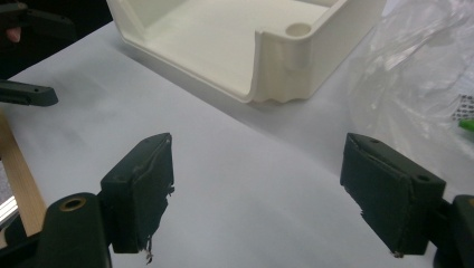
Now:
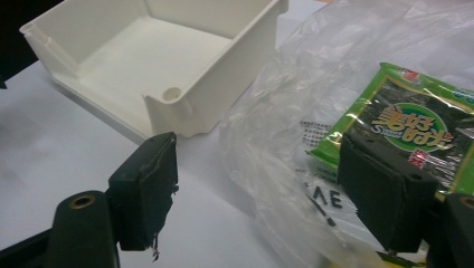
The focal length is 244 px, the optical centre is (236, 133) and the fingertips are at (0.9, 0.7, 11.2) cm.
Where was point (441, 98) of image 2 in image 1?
out of view
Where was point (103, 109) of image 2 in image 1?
[180, 67]
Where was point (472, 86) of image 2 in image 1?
out of view
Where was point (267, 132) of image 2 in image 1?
[419, 88]
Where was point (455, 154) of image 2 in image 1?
out of view
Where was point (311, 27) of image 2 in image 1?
out of view
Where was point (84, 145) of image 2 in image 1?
[153, 108]
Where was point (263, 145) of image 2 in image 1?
[413, 104]
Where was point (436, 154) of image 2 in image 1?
out of view
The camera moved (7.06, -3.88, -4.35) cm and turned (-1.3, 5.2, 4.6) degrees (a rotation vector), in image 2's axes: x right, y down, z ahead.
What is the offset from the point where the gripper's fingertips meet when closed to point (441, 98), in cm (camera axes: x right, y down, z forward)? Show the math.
In image 1: out of view, so can't triangulate
Estimated depth ≈ 21.3 cm
Right of the camera ≈ 18.1 cm
Down from the camera ≈ -3.1 cm
From the fingertips = (right, down, depth) − fingertips = (18.1, -3.1, 21.3) − (0.9, 0.7, 11.2) = (17.2, -3.8, 10.1) cm
Would closing now pinch that exact spot? no
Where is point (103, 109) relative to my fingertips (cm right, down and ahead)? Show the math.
In image 1: (180, 67)
Lens distortion: small
Corrected for the turn = (180, 67) rotated by (1.3, -5.2, -4.6) degrees = (150, 65)
Parallax in x = 150 − 103 = 47 px
Pixels from centre = 150 − 236 = -86 px
Depth = (focal length × move right − pixels from centre × move ahead) ÷ parallax = (244 × 7.06 − (-86) × (-4.35)) ÷ 47 = (1722.64 − 374.1) ÷ 47 = 1348.54 ÷ 47 = 28.7 cm
Right of the camera ≈ -15.8 cm
Down from the camera ≈ -2.8 cm
From the fingertips = (right, down, depth) − fingertips = (-15.8, -2.8, 28.7) − (0.9, 0.7, 11.2) = (-16.7, -3.5, 17.5) cm
Would closing now pinch that exact spot? no
